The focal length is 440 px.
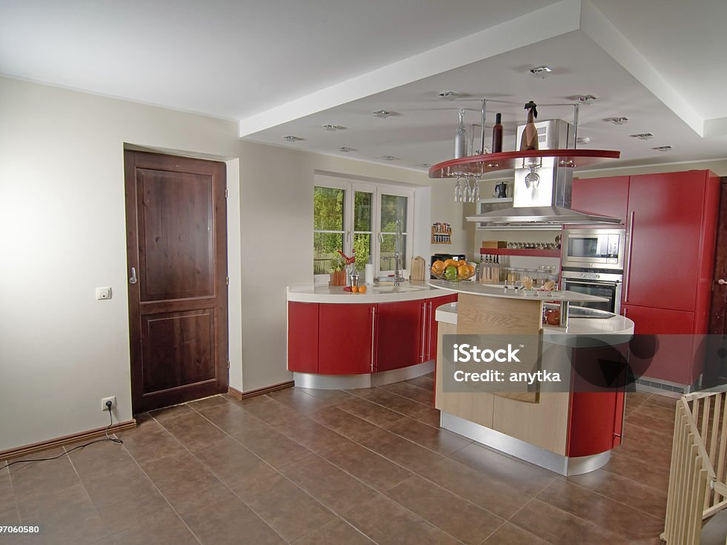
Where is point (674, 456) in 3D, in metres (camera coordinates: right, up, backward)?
(1.43, -0.84, -2.00)

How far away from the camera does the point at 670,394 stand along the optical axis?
4.24 m

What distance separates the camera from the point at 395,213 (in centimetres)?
570

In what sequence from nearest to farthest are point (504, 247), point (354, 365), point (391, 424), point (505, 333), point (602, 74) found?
point (602, 74), point (505, 333), point (391, 424), point (354, 365), point (504, 247)

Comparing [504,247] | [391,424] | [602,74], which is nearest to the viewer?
[602,74]

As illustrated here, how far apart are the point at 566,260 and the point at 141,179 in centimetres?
422

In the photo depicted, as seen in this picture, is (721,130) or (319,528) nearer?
(319,528)

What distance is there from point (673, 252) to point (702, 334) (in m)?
0.85

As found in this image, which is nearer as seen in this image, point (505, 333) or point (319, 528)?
point (319, 528)

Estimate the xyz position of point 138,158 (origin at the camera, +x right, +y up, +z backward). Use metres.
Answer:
(-1.75, 0.89, -3.43)

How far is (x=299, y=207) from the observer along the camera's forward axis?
4319mm

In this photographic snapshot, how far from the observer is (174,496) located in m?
2.49

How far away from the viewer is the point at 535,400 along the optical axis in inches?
111

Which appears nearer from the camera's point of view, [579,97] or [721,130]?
[579,97]

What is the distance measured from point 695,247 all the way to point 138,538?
4.85 m

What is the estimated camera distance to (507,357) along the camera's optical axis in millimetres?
2912

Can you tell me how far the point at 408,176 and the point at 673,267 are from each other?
9.62 ft

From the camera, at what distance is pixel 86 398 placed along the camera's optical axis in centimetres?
316

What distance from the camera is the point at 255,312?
402cm

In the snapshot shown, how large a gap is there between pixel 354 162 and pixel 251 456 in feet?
10.2

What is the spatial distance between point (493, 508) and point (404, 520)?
509 millimetres

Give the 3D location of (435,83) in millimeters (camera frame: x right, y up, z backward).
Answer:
(387, 1016, -2355)

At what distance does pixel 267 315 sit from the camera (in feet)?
13.5
